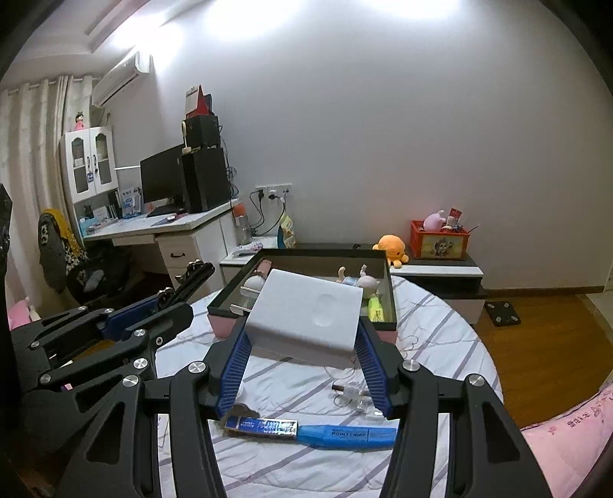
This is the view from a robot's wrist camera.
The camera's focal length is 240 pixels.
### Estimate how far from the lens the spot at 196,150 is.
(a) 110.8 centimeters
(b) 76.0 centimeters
(a) 110.8 centimeters

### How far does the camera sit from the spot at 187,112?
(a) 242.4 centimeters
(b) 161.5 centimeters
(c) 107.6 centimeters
(c) 107.6 centimeters

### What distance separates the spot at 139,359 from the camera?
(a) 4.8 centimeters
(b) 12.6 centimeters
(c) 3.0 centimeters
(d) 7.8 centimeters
(d) 7.8 centimeters

